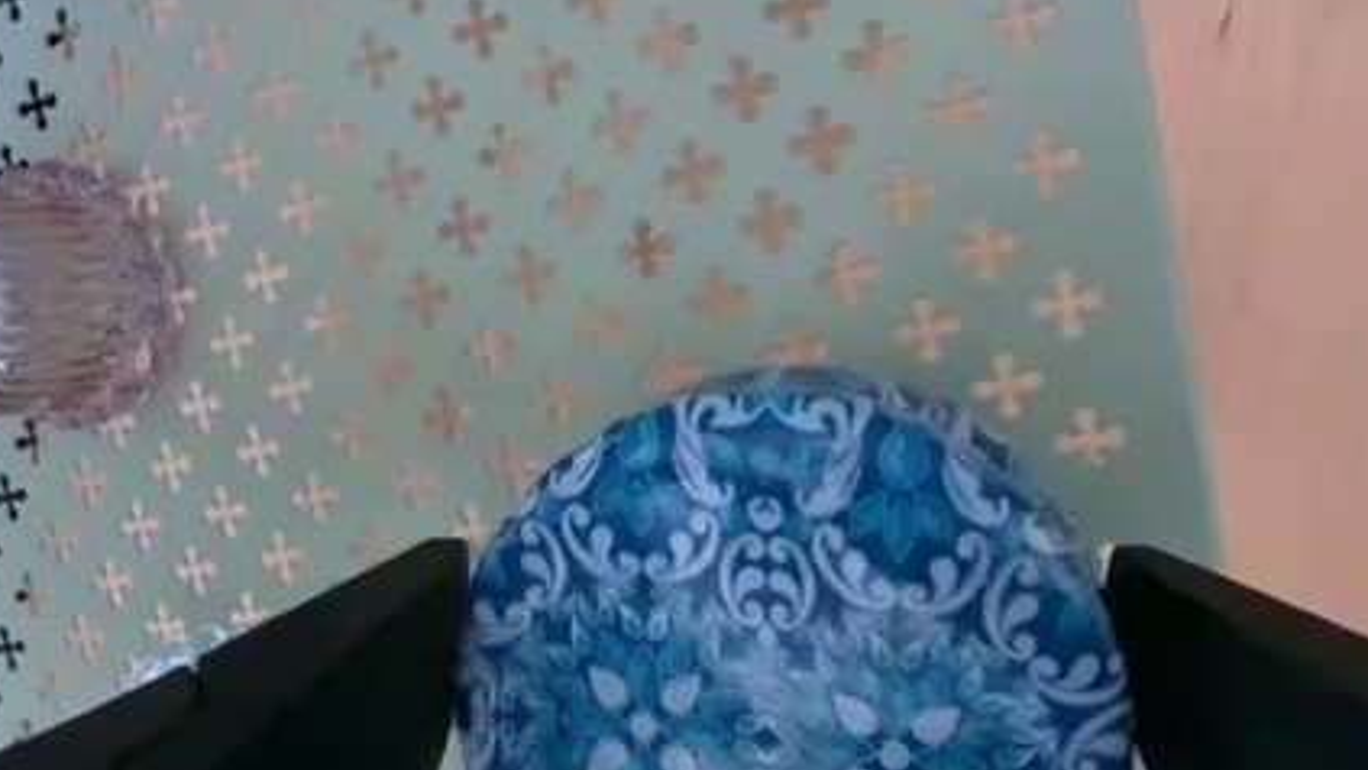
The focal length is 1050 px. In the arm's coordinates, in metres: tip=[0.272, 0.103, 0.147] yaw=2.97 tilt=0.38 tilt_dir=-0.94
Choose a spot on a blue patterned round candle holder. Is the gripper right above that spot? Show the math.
Blue patterned round candle holder: at (793, 671)
Where the gripper would land: (782, 587)
Gap right in the image ≈ 0.003 m
Gap up in the image ≈ -0.006 m
Image right, in the arm's axes = (cos(yaw), sin(yaw)) = (cos(2.97), sin(2.97)) = (-0.985, 0.171)
Image up, in the arm's axes = (-sin(yaw), cos(yaw)) = (-0.171, -0.985)
Move = gap right * image right + gap up * image up = 0.003 * (-0.985, 0.171) + (-0.006) * (-0.171, -0.985) = (-0.002, 0.006) m
New position = tip + move = (0.272, 0.103) + (-0.002, 0.006) = (0.270, 0.109) m
Length of the move = sqrt((-0.002)^2 + 0.006^2) = 0.006 m
Lined up (within 0.02 m)? 0.006 < 0.02, so yes
